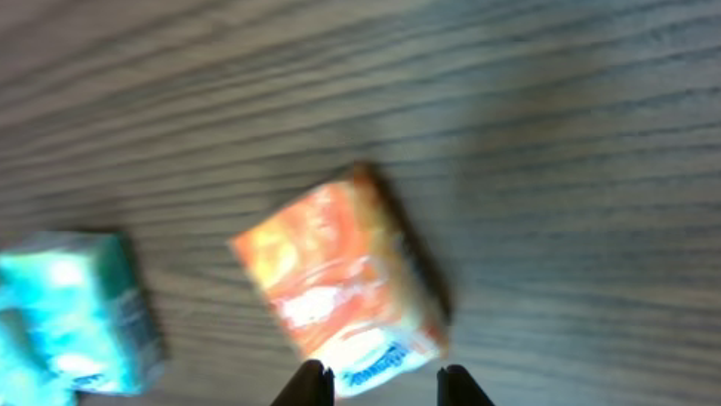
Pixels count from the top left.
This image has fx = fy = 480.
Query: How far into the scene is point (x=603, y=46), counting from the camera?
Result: I'd estimate 14.1cm.
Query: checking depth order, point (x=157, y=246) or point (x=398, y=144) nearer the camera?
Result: Point (x=398, y=144) is closer to the camera.
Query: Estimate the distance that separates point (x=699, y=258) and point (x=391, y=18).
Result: They're about 13.0cm apart.
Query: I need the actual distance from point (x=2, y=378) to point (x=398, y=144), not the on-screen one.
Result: Somewhere around 23.7cm.
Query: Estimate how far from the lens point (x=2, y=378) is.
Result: About 25.3cm.
